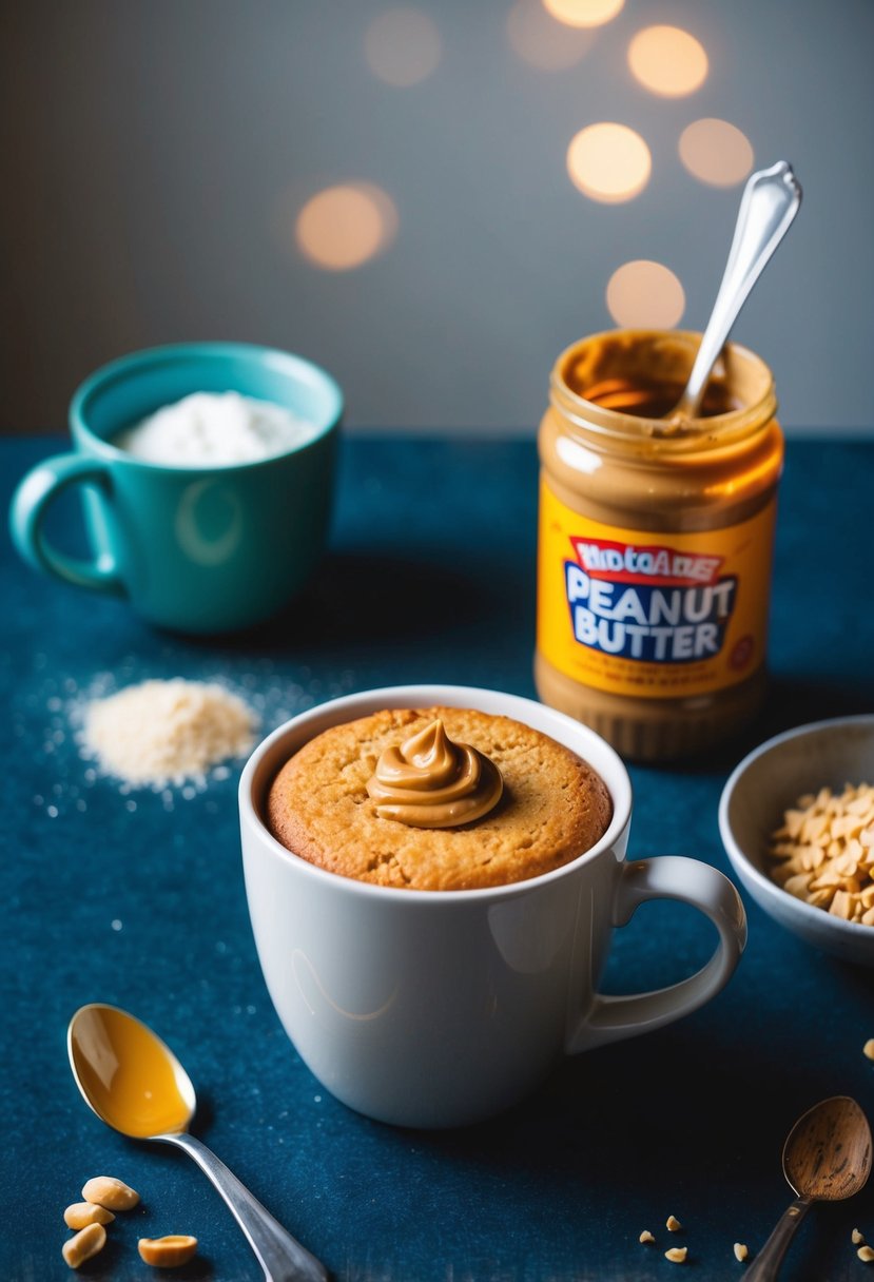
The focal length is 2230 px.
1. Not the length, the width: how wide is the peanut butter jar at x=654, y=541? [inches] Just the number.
2.7
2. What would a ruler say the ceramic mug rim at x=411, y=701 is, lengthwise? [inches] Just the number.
3.9
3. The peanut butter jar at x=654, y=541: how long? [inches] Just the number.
5.0
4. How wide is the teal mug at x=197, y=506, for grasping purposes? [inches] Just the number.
3.8
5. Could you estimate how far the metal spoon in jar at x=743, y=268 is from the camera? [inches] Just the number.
25.5
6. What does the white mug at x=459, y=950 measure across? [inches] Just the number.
4.1
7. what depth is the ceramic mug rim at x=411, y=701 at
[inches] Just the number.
23.4
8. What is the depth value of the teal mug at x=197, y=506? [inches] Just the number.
28.4
